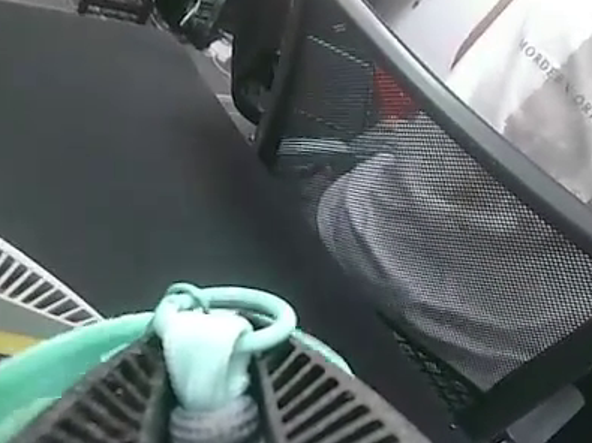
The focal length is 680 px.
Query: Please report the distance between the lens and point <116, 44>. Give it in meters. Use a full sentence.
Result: Point <116, 44> lies at roughly 0.703 m from the camera.
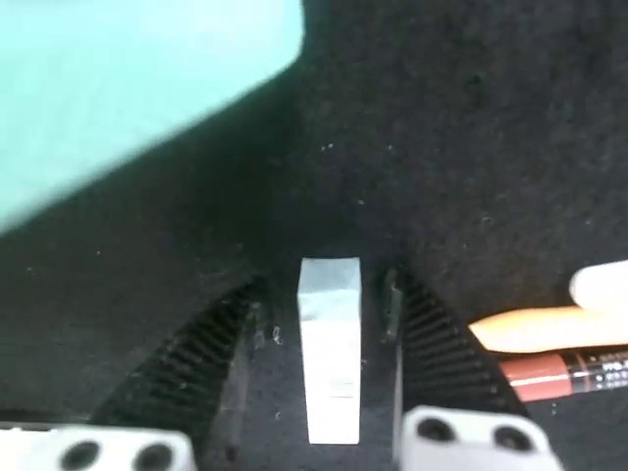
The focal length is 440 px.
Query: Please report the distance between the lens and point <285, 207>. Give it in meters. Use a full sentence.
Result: Point <285, 207> lies at roughly 0.115 m from the camera.
